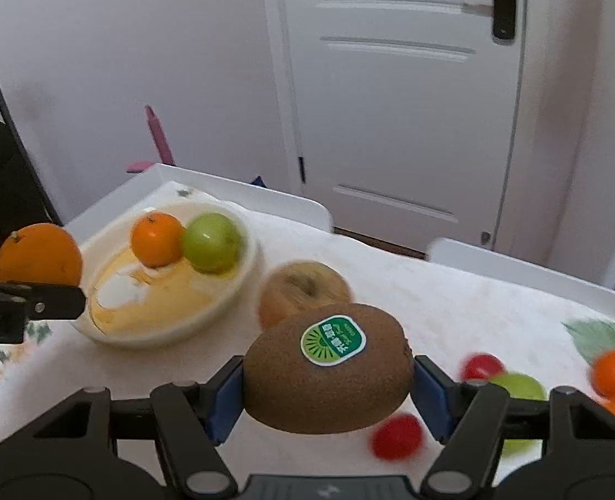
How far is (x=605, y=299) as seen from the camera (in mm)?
275

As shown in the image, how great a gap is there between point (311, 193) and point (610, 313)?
4.649ft

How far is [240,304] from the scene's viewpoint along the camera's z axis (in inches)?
14.21

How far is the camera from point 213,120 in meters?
1.21

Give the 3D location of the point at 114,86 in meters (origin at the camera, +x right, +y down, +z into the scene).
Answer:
(-0.476, -0.405, 0.877)

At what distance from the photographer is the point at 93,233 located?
1.505 ft

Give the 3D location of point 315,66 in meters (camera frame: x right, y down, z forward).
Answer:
(0.021, -0.613, 1.279)

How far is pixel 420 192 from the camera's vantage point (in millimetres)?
1359

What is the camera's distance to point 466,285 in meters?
0.34

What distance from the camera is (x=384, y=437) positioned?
0.23 meters

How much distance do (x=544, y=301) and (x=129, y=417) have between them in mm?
331

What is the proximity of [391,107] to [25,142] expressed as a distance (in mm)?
1030

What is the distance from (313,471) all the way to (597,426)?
0.685 feet

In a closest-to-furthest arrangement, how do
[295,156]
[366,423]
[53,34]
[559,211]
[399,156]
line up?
[366,423] → [53,34] → [559,211] → [399,156] → [295,156]

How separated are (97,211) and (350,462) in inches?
16.12

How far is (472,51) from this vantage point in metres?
0.97

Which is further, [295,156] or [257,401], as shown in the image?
[295,156]

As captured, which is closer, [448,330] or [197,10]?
[448,330]

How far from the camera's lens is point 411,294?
34.8 cm

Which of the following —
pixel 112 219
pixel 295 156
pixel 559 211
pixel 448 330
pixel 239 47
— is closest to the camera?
pixel 448 330

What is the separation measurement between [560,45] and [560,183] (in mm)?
415

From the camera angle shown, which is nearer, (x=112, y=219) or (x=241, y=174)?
(x=112, y=219)

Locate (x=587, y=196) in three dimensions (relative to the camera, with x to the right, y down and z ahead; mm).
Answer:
(512, -105, 627)
